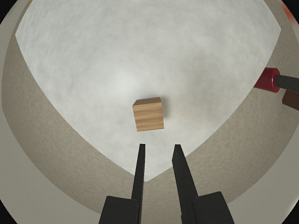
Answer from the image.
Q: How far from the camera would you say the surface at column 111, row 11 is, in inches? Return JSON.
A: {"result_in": 6.5}
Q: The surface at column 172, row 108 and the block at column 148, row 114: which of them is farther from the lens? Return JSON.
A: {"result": "surface at column 172, row 108"}
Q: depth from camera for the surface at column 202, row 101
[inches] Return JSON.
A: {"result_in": 8.9}
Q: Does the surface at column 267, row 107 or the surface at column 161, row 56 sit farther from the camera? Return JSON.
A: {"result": "surface at column 267, row 107"}
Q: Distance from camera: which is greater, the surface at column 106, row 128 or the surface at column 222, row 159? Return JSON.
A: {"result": "surface at column 222, row 159"}
